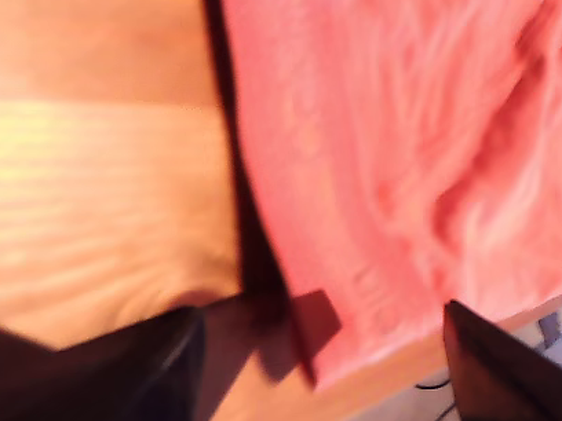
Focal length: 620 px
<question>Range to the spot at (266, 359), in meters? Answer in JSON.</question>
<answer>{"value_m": 0.157}</answer>
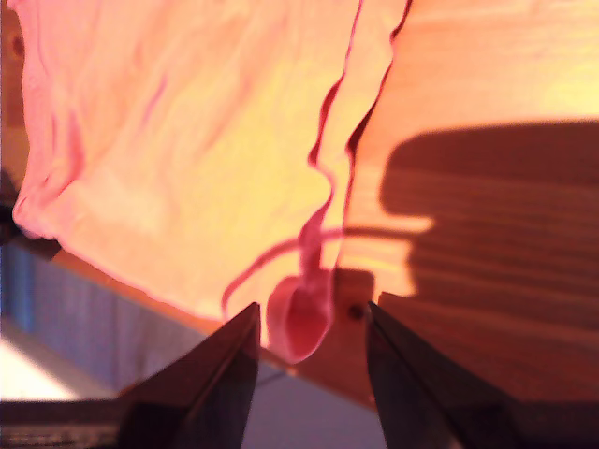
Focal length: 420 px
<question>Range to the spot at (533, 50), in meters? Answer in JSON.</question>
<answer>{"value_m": 0.116}</answer>
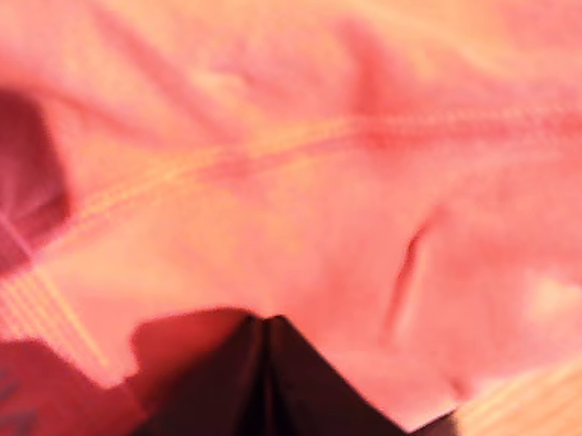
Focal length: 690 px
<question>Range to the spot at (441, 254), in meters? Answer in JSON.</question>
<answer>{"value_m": 0.136}</answer>
